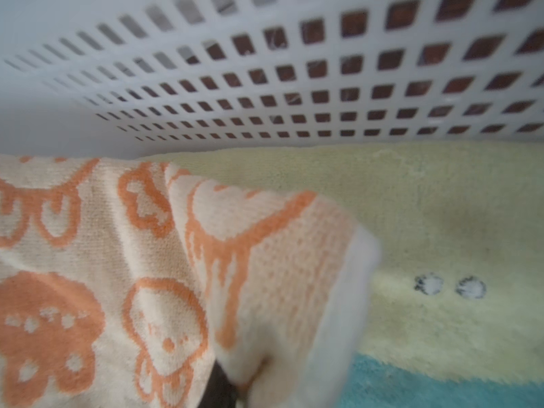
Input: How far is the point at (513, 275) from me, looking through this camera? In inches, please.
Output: Around 3.7 inches.
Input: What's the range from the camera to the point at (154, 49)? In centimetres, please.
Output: Roughly 7.1 centimetres.
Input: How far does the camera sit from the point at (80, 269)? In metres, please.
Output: It's about 0.096 metres away.
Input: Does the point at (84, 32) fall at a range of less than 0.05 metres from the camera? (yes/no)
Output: No
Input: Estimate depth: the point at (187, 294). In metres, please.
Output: Close to 0.102 metres.
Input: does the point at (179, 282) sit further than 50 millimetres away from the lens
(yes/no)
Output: Yes
